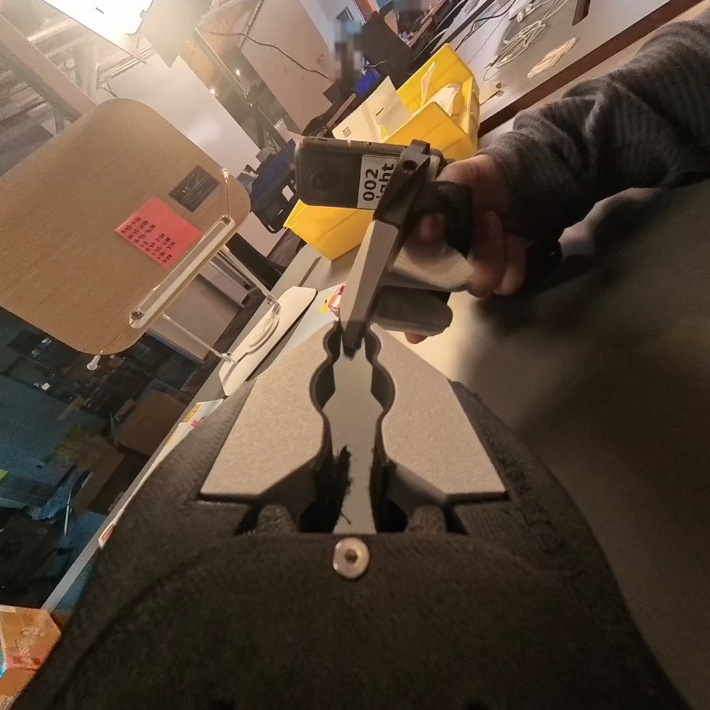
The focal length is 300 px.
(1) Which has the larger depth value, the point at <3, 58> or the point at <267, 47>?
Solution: point at <267, 47>
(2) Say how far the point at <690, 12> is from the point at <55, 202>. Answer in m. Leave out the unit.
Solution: 0.73
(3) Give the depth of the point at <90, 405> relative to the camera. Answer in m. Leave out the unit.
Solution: 3.64
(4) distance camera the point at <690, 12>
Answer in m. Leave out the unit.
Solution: 0.28
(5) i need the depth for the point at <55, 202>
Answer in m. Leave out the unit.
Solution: 0.39
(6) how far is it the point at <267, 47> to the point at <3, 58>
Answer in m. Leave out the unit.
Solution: 4.42
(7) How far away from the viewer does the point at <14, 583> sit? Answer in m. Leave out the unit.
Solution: 2.60
